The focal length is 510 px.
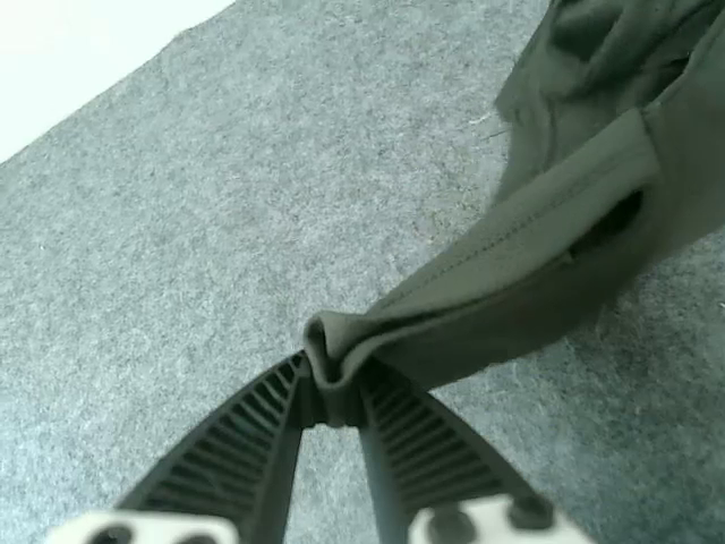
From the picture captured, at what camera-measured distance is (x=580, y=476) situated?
0.238 meters

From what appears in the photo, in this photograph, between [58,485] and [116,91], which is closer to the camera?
[58,485]

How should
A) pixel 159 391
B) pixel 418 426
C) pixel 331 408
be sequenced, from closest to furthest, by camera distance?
pixel 418 426
pixel 331 408
pixel 159 391

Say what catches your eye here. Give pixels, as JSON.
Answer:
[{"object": "olive shirt", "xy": [544, 243]}]

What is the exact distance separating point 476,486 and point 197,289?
1.006ft

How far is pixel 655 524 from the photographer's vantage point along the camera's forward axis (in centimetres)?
22.2

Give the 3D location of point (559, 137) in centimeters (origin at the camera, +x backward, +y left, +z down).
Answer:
(-25.5, -9.9, -6.7)

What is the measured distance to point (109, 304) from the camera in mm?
388

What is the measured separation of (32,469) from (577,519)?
0.358 meters

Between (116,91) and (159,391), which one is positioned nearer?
(159,391)

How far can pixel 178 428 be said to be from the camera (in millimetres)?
328

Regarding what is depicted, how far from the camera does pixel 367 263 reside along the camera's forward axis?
1.034 feet

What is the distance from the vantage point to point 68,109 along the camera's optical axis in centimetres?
48.6

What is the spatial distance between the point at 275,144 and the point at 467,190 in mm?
151

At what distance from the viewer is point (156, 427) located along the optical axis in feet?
1.098

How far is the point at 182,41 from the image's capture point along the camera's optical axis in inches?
18.15

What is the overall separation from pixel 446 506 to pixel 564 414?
0.191 meters

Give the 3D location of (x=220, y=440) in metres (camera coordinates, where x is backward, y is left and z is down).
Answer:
(-0.096, 0.026, 0.031)
